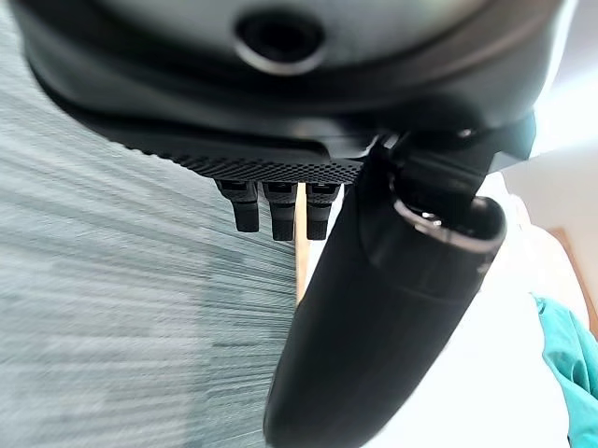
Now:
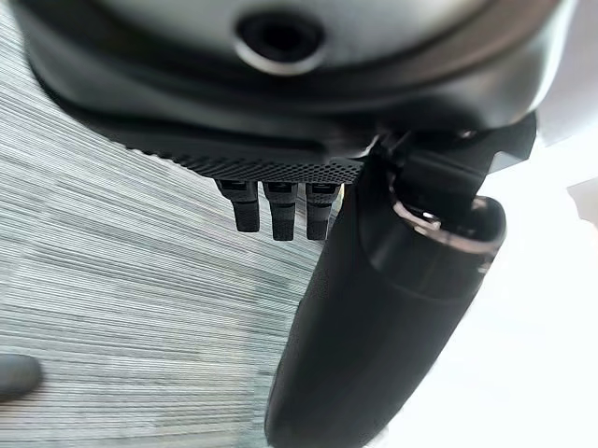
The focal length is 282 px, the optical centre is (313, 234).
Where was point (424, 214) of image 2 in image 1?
on the gripper
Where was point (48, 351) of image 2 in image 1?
out of view
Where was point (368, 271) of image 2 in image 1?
on the gripper
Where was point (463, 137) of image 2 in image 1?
on the gripper
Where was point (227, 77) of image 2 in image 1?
on the gripper
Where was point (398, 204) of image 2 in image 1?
on the gripper
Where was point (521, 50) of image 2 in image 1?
on the gripper
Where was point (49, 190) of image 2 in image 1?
out of view
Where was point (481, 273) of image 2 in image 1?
on the gripper
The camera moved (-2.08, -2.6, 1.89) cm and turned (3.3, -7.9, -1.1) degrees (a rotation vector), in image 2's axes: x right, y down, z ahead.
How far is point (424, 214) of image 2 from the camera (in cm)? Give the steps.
Match in image 1: it moves with the camera, so can't triangulate
Depth by eye ≈ 6.3 cm
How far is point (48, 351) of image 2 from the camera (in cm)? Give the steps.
Match in image 1: out of view, so can't triangulate
Depth by eye ≈ 44.2 cm
